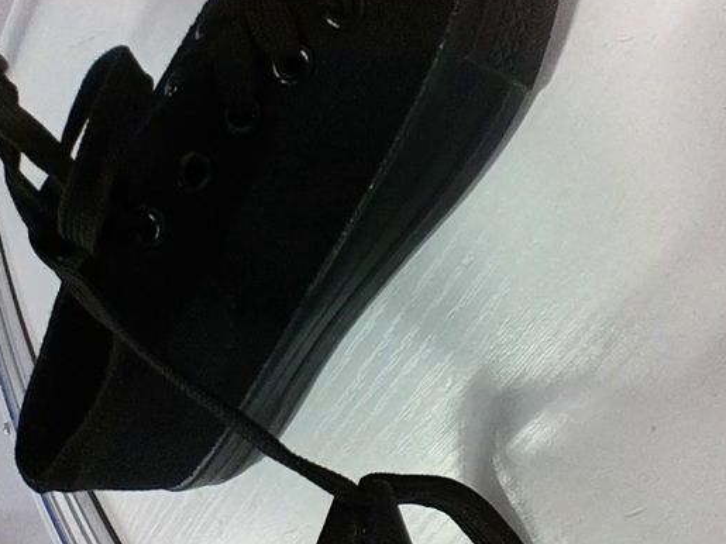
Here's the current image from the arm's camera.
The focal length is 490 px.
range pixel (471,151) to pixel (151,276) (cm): 7.6
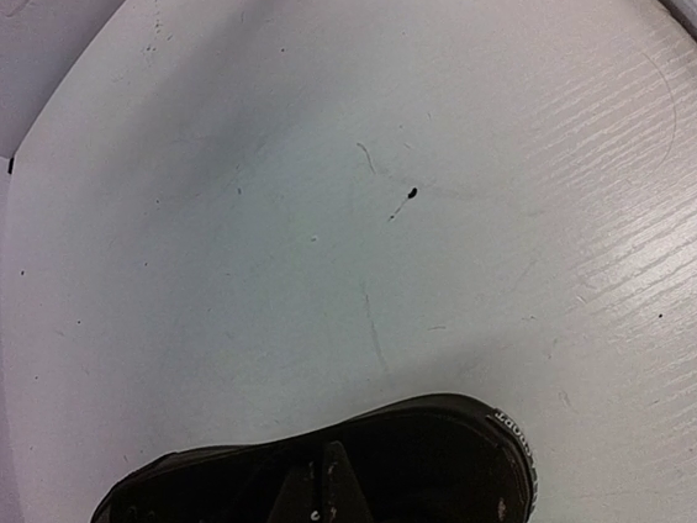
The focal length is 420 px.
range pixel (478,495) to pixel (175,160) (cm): 24.8
